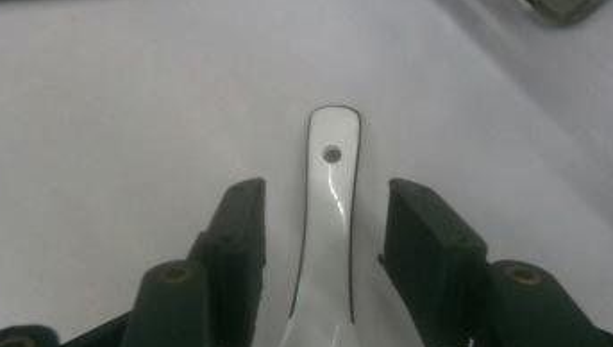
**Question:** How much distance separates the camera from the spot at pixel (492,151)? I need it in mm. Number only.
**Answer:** 132

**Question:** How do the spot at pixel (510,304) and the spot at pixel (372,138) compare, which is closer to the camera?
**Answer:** spot at pixel (510,304)

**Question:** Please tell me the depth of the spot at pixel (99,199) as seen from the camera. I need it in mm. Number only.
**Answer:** 138

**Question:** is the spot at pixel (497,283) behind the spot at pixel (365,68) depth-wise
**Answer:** no

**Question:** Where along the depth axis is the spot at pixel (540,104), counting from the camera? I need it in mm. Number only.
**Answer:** 134

